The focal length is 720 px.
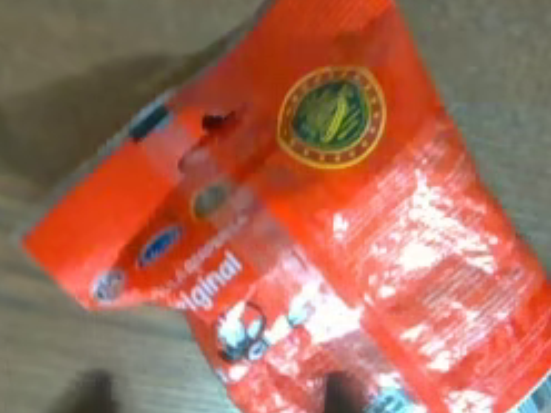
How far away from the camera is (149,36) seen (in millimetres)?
195

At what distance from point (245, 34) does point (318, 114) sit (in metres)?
0.04

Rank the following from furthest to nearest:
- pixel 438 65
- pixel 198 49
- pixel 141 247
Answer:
1. pixel 438 65
2. pixel 198 49
3. pixel 141 247

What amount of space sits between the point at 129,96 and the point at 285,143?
50 mm

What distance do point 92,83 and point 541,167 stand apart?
0.478 ft

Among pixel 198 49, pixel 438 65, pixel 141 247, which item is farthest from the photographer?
pixel 438 65

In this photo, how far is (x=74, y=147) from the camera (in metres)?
0.20

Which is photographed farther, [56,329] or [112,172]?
[56,329]

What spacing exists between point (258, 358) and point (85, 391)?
2.51 inches

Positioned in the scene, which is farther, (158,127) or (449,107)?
(449,107)

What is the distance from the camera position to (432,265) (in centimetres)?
19.1

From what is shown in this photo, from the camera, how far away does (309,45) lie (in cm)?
18.8

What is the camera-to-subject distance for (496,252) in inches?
7.71

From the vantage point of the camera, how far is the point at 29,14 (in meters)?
0.18

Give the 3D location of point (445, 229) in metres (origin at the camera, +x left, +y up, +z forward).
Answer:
(-0.043, -0.005, 0.189)

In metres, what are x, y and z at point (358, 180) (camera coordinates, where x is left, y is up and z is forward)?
(-0.020, 0.007, 0.179)

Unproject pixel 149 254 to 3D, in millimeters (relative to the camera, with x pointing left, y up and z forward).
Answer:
(31, -12, 178)

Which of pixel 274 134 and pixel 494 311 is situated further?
pixel 494 311

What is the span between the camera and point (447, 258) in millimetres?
191

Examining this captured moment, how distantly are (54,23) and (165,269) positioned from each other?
7.3 cm

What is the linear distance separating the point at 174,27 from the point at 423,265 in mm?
92

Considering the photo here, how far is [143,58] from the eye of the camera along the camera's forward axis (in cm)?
19.6

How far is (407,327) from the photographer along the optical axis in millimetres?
194
